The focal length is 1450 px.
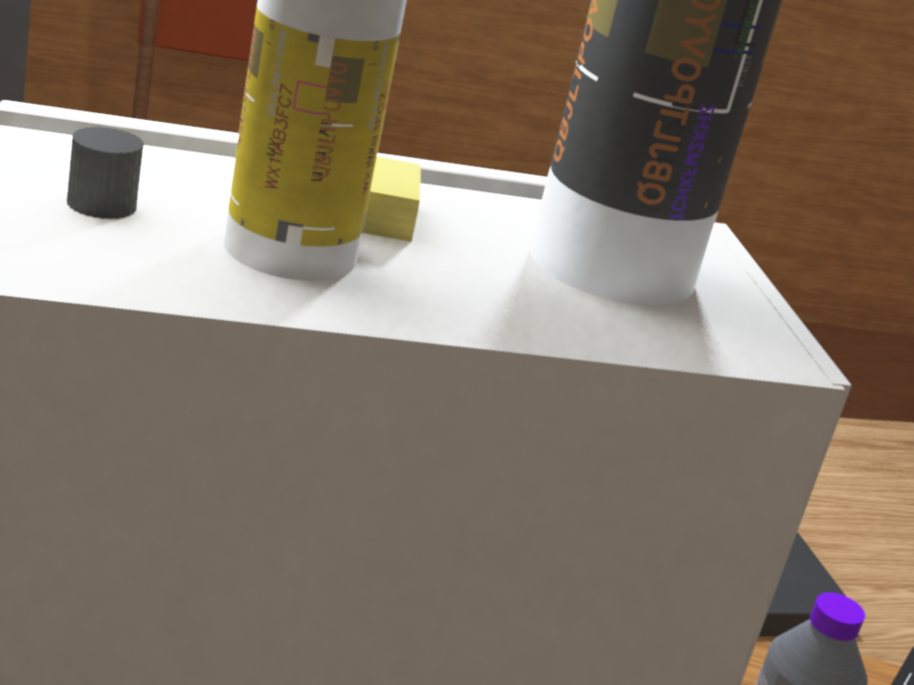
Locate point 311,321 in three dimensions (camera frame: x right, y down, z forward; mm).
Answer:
(-55, -8, 546)

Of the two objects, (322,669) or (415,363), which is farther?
(322,669)

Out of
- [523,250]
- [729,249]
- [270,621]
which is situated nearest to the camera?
[270,621]

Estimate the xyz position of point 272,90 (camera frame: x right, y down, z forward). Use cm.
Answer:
(-6.9, -9.5, 54.5)

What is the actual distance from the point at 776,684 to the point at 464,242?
397 mm

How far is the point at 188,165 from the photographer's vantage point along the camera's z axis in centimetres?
66.1

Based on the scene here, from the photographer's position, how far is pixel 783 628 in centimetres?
108.6

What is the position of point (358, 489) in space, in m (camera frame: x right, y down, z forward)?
(-0.039, 0.058, 0.576)

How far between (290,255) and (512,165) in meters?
2.974

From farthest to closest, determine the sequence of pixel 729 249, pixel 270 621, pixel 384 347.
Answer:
pixel 729 249 > pixel 270 621 > pixel 384 347

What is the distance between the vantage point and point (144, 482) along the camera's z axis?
56.0 cm

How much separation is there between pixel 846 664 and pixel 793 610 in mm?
213

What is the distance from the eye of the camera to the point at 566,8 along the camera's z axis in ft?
10.980

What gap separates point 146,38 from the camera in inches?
105.19

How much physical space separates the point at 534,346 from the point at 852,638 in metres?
0.410

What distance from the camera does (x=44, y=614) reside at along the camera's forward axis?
58.2cm

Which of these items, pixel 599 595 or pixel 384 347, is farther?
pixel 599 595

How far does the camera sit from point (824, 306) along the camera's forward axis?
382.7 centimetres

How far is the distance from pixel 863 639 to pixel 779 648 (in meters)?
0.248

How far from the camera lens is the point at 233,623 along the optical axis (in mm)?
598

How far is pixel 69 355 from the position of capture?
1.738ft

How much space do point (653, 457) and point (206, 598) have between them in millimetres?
191

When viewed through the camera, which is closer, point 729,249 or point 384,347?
point 384,347
